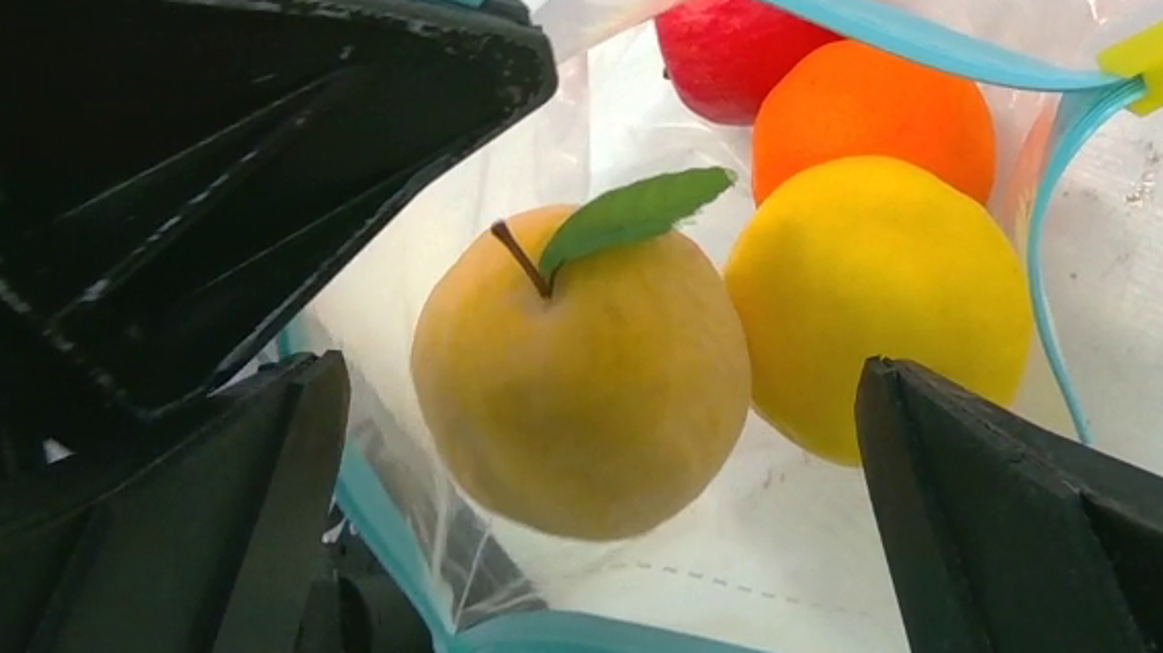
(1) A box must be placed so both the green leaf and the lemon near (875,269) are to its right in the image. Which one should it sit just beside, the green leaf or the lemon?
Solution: The green leaf
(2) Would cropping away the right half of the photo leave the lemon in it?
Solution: No
